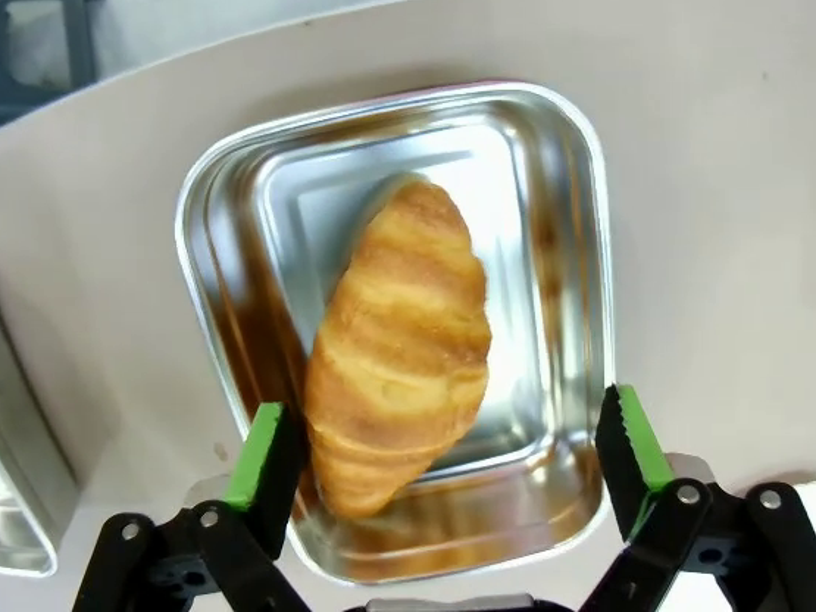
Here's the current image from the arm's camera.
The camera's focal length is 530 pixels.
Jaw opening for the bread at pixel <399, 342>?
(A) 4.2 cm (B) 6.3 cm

(B)

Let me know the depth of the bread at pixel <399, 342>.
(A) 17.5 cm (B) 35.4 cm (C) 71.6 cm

(A)

